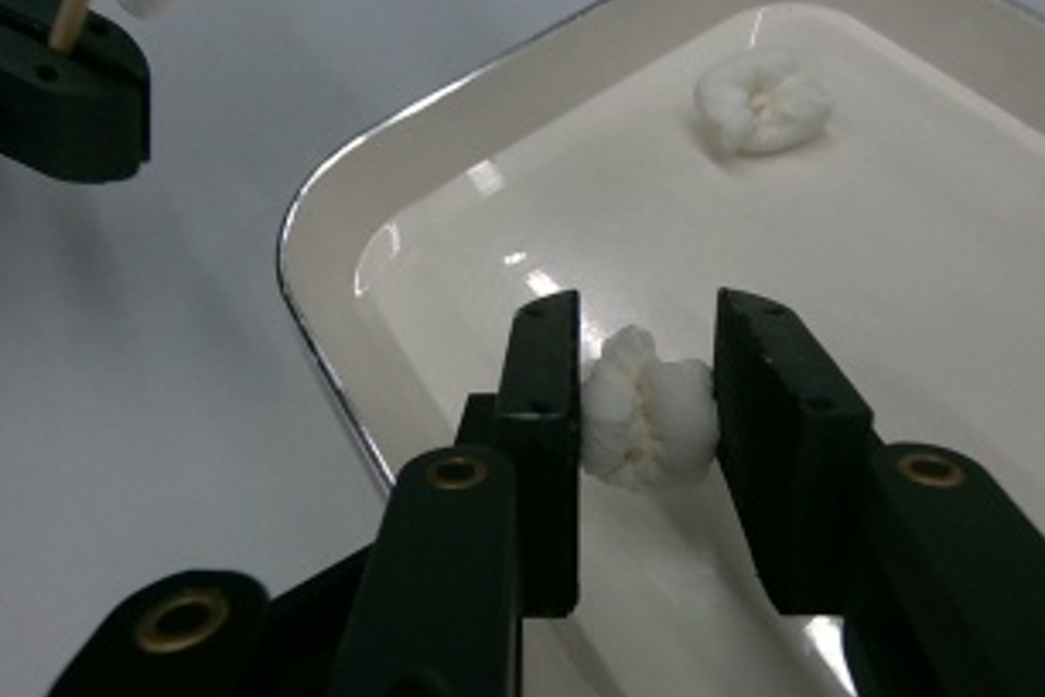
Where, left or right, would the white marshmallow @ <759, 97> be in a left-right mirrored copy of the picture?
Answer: Left.
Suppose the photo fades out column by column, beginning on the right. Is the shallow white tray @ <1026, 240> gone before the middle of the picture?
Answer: Yes.
